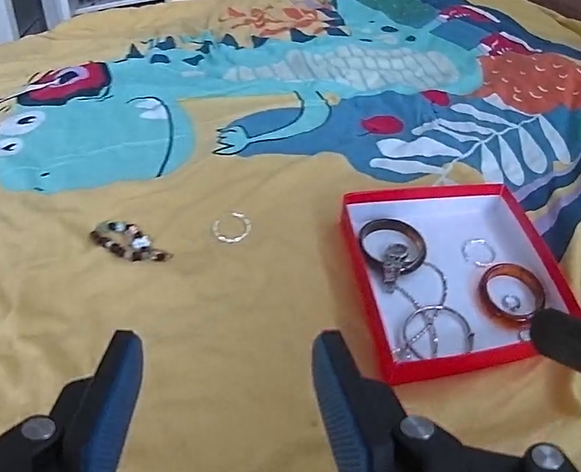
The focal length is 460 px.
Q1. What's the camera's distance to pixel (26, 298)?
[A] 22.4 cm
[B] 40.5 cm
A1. B

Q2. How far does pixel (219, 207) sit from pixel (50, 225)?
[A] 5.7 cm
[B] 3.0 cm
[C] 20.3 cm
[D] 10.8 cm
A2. C

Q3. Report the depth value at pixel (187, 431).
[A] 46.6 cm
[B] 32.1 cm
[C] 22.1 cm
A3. B

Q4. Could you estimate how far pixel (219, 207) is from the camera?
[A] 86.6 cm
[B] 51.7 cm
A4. B

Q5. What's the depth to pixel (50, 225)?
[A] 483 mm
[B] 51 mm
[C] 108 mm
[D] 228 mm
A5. A

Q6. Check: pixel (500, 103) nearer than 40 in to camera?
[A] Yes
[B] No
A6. A

